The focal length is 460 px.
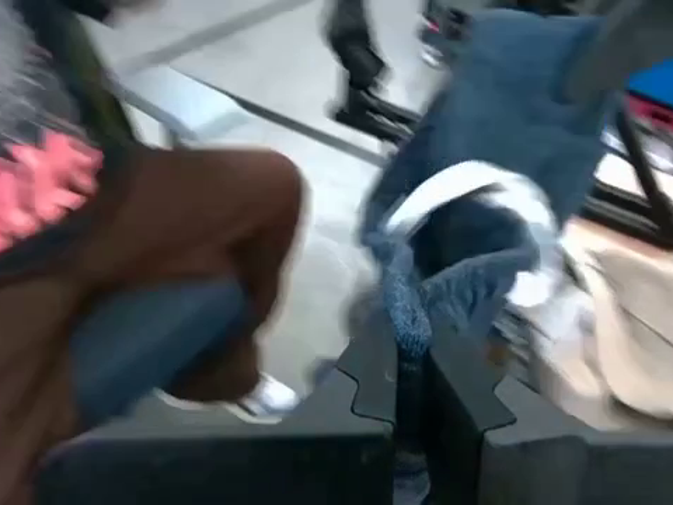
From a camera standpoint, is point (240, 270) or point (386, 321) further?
point (240, 270)

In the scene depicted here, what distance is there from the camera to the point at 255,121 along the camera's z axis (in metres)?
2.04

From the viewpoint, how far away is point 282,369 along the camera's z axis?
120.1cm

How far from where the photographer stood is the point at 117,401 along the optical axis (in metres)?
0.66

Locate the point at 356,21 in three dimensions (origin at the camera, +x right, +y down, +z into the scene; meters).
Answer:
(0.028, -0.310, 0.612)

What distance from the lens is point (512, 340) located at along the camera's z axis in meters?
0.38

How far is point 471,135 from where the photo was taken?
18.9cm

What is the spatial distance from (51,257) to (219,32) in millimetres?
2449

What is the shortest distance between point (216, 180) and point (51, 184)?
0.718 ft

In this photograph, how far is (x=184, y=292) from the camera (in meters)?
0.72

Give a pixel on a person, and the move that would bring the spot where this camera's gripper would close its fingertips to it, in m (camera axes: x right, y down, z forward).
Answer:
(82, 267), offset (-0.365, 0.001, 0.533)

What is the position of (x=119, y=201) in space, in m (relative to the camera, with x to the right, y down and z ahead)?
(-0.312, -0.074, 0.675)

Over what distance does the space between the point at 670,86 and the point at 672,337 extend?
162.1cm

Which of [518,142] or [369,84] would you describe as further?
[369,84]

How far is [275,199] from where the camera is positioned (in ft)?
2.47

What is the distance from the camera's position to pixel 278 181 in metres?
0.76

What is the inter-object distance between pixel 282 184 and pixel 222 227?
0.396ft

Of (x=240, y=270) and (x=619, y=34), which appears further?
(x=240, y=270)
